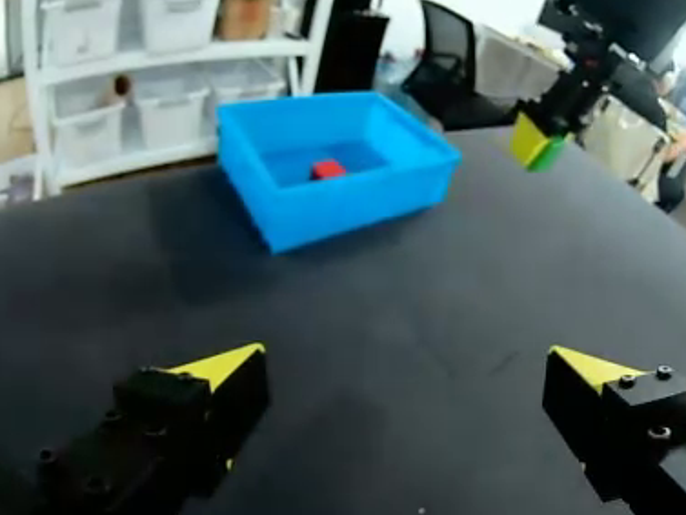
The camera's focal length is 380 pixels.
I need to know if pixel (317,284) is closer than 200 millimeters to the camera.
No.

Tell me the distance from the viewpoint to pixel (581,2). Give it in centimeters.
15.5 centimeters.

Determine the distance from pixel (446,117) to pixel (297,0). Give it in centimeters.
94.1 centimeters.

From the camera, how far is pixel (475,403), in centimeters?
27.3 centimeters.

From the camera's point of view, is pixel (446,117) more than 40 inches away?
Yes.

